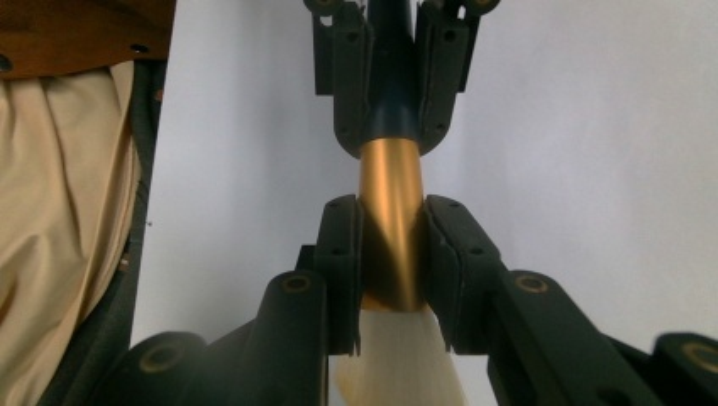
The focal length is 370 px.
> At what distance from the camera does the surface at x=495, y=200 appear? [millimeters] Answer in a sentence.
I'd estimate 163 millimetres.
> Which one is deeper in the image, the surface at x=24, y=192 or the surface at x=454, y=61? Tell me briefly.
The surface at x=24, y=192, by depth.
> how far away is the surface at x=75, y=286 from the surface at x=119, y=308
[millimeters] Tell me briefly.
Straight line: 31 millimetres.
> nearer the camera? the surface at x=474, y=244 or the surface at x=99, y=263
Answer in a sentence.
I'd say the surface at x=474, y=244.
